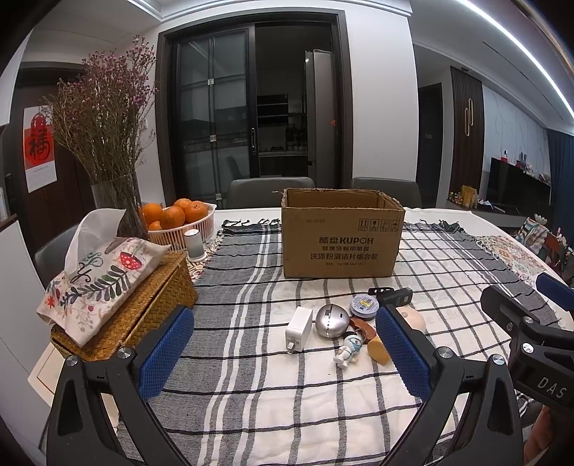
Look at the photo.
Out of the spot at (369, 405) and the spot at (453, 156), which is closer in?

spot at (369, 405)

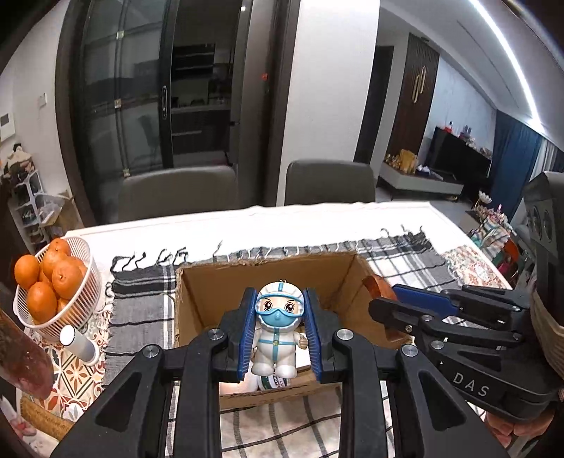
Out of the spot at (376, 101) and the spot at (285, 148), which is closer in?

spot at (285, 148)

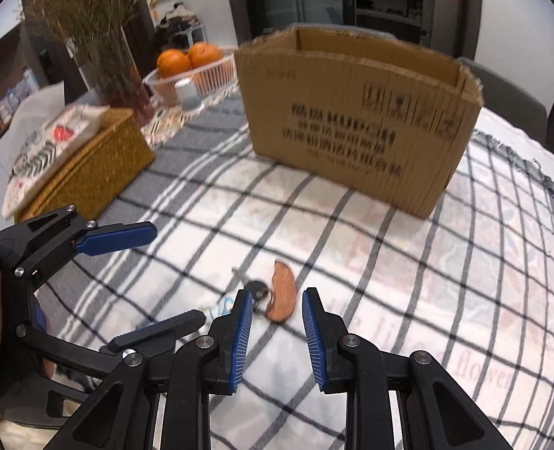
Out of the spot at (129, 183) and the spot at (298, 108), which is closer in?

spot at (298, 108)

